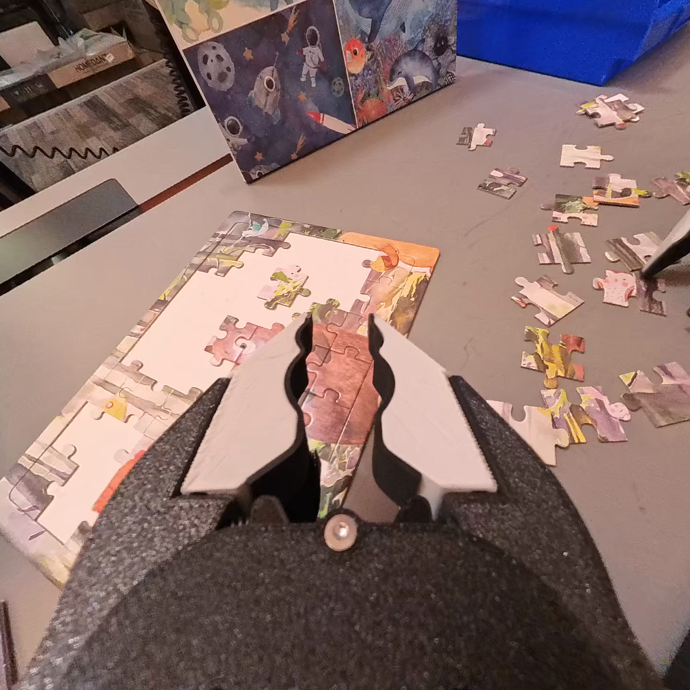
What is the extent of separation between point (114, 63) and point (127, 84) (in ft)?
0.720

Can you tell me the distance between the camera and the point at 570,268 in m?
0.213

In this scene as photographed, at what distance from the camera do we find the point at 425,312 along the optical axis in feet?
0.699

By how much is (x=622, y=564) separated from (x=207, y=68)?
0.445 metres

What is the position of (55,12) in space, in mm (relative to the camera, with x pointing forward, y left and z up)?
(2558, 2561, 2936)

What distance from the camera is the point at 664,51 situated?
336mm

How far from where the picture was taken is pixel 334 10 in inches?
10.88

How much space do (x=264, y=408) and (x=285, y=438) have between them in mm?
13

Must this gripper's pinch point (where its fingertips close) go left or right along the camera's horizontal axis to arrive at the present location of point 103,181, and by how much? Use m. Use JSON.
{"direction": "left", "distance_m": 0.315}

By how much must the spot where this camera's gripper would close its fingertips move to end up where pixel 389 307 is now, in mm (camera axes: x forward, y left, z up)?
(67, -33, 14)

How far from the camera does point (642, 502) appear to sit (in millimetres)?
142

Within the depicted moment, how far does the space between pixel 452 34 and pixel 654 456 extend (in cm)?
46.1

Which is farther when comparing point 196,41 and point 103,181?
point 103,181

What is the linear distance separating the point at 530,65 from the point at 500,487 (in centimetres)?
51.3

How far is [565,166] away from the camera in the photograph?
26.6 centimetres

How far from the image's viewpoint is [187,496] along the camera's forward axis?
6.1 centimetres

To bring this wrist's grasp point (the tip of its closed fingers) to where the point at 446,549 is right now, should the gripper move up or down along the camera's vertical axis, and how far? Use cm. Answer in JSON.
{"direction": "down", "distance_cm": 4.9}

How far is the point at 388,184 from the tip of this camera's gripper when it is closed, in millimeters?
208

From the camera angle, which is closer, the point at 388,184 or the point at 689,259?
the point at 689,259

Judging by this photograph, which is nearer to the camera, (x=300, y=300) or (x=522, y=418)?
(x=522, y=418)

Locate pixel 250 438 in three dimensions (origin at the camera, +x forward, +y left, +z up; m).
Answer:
(0.073, 0.024, -0.024)

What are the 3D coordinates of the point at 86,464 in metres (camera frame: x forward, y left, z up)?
(0.193, 0.172, -0.080)

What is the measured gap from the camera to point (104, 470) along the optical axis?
189 mm

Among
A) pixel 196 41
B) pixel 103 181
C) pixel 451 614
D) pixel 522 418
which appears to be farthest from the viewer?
pixel 103 181

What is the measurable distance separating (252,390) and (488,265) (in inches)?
8.29

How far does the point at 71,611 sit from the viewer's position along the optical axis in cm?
4.5

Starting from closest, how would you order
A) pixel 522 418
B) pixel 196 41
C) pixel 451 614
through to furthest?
1. pixel 451 614
2. pixel 522 418
3. pixel 196 41
